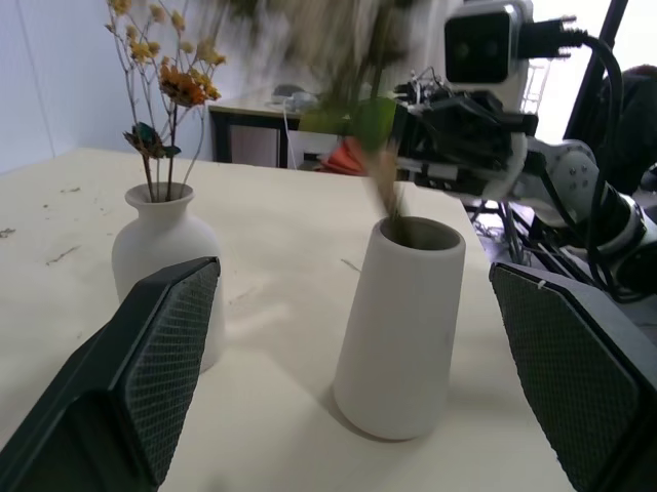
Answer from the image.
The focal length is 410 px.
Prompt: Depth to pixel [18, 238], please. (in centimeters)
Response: approximately 50.1cm

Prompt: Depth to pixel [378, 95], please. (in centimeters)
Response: approximately 19.5cm

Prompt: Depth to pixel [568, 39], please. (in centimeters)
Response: approximately 22.0cm

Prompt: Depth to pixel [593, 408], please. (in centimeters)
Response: approximately 6.5cm

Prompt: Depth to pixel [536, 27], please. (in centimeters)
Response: approximately 22.6cm

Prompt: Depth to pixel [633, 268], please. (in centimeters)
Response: approximately 35.2cm

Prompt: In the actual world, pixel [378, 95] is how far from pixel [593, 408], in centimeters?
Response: approximately 16.5cm

